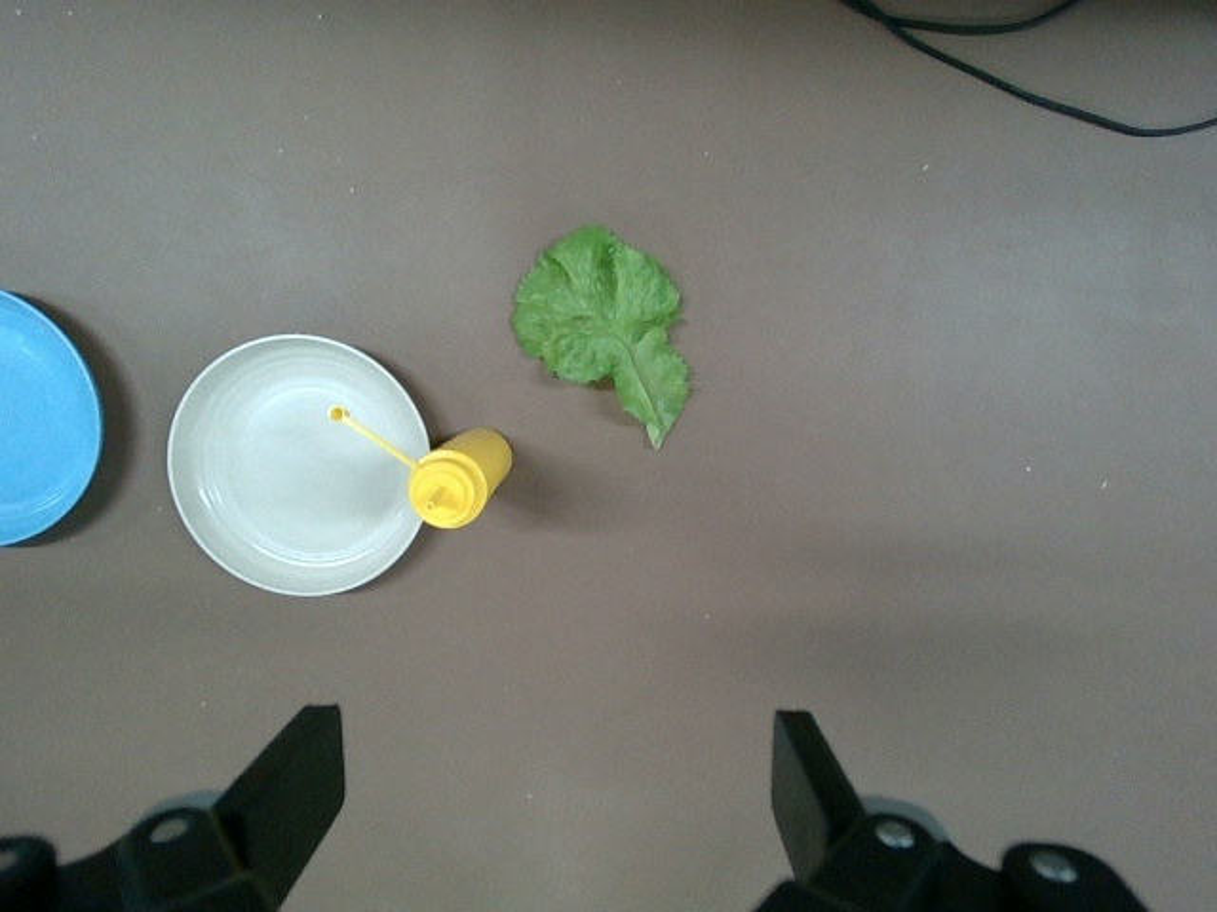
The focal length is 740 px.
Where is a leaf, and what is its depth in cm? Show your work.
Pixel: (598, 303)
Opposite edges: (535, 265), (687, 376)
Size in pixels = sqrt((687 - 535)^2 + (376 - 265)^2) = 188 px
Physical size ≈ 14.2 cm
Depth = focal length * physical size / size in pixels = 740 * 14.2 / 188 = 55.9 cm
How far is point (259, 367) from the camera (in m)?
0.551
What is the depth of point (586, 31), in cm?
53.6
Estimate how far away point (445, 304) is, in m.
0.561
